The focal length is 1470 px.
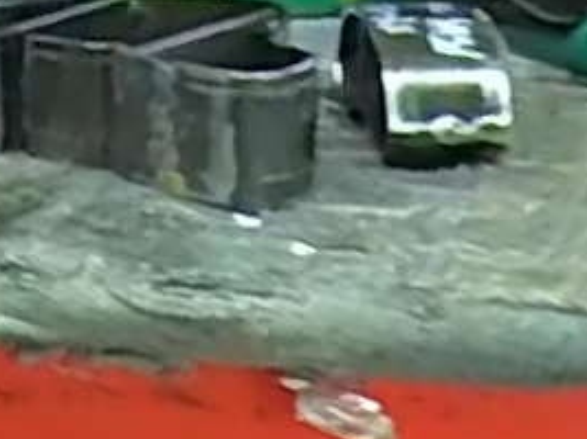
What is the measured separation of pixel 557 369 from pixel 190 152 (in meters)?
0.107

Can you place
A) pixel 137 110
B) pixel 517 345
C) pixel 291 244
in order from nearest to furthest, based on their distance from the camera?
pixel 517 345
pixel 291 244
pixel 137 110

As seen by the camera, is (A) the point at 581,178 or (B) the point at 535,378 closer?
(B) the point at 535,378

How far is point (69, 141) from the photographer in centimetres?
37.0

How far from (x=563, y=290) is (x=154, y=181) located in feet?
0.360

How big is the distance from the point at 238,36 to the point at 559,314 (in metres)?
0.148

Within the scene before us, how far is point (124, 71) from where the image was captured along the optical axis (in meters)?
0.353

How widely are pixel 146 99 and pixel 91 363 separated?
72 millimetres

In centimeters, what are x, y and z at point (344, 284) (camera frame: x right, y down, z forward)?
(1.0, 1.3, 29.4)

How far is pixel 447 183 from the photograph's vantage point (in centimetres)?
36.2

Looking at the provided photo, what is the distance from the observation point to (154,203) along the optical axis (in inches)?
13.38

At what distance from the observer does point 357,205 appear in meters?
0.341

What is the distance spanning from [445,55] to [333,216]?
0.205ft

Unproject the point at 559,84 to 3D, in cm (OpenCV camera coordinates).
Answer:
(8.1, -4.1, 45.3)

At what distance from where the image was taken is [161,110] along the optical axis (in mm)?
341

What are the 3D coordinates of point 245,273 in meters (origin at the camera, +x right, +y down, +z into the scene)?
(-0.010, 0.011, 0.300)

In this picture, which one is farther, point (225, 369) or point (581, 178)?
point (581, 178)

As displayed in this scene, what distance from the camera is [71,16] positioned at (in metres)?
0.400

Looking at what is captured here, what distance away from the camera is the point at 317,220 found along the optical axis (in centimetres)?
33.2

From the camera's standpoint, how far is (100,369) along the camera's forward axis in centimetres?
30.4

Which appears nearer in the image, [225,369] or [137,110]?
[225,369]

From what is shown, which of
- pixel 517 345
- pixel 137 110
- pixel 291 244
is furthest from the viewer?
pixel 137 110

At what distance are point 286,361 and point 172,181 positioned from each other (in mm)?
76
